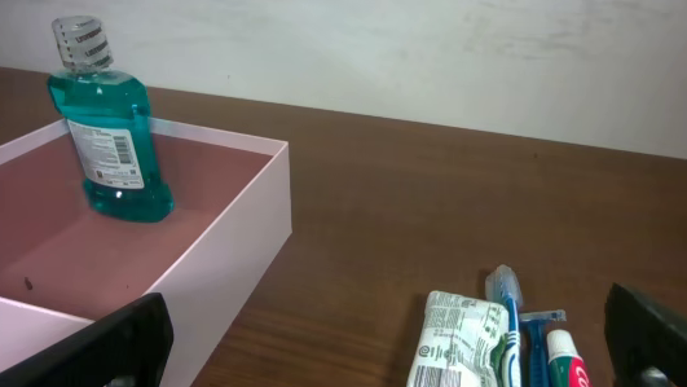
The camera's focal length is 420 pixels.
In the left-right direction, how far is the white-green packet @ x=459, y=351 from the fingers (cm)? right: 5.1 cm
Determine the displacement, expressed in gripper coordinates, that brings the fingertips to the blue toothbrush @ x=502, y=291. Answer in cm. right: 9.7 cm, then down: 14.7 cm, then forward: 17.3 cm
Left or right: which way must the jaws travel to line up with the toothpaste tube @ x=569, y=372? right
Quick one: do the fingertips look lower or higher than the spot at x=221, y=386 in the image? higher
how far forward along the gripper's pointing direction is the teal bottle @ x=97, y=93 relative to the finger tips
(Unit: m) ~0.230 m
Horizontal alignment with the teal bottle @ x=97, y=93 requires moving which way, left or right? left
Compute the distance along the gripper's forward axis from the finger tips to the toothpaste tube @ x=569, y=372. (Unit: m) ~0.106 m
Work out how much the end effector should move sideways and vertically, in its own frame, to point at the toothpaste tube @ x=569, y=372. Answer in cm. right: 11.9 cm, then down: 15.0 cm
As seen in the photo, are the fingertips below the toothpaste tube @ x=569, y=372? no
